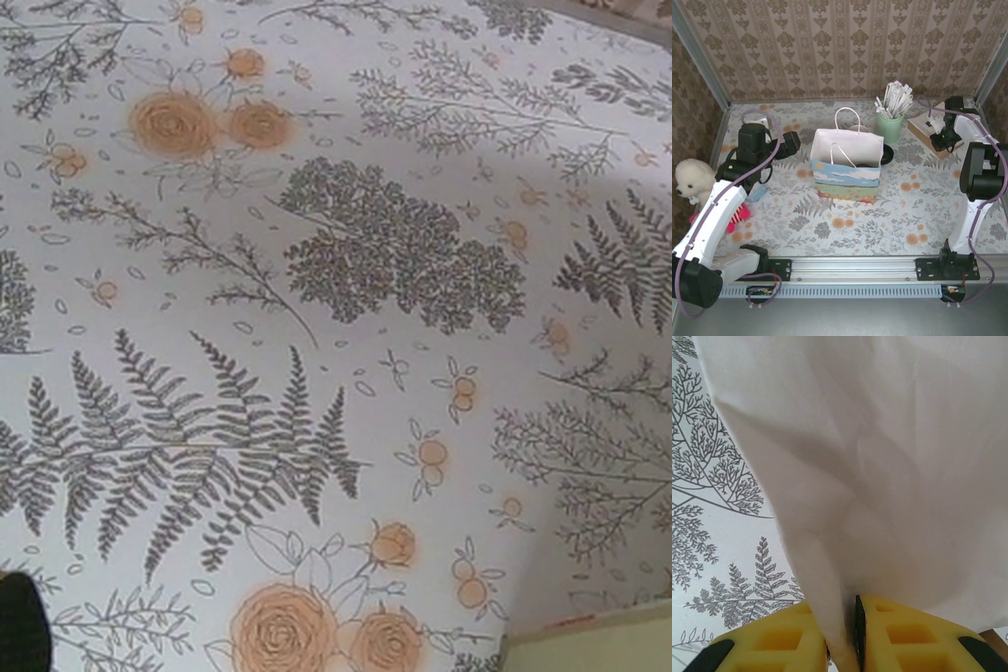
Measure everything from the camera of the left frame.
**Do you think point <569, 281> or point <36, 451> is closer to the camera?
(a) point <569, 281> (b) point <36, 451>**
b

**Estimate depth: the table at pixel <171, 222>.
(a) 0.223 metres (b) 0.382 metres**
b

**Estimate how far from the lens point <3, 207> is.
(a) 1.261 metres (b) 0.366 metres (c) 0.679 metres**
b

